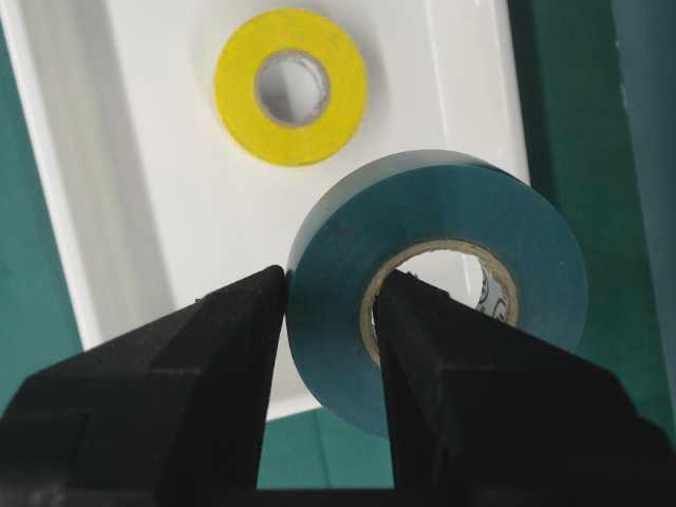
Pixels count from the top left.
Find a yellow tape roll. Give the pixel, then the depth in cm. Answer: (289,88), 34 cm
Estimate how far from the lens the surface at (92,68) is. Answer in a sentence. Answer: It's 33 cm away.
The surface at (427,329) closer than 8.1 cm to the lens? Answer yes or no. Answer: no
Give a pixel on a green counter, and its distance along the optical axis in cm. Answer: (32,348), 34 cm
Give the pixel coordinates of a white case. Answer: (136,212)
